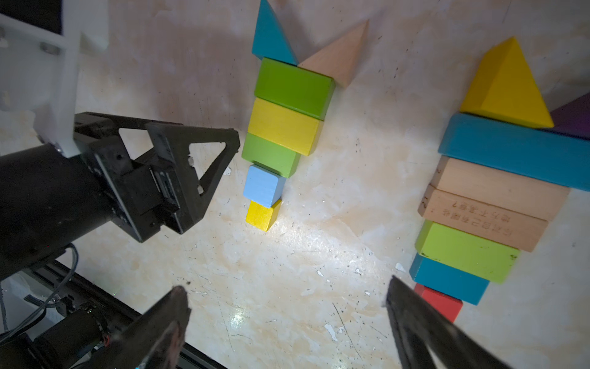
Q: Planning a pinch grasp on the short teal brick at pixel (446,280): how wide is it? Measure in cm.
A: Approx. 2.3 cm
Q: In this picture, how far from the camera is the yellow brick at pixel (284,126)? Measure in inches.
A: Approx. 7.0 in
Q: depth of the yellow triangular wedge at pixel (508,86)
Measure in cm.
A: Approx. 13.1 cm
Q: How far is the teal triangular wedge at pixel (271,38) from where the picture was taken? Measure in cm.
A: Approx. 16.9 cm
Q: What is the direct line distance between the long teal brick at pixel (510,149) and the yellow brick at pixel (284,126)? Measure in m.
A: Approx. 0.166 m
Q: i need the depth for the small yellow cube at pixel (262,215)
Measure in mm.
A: Approx. 203 mm
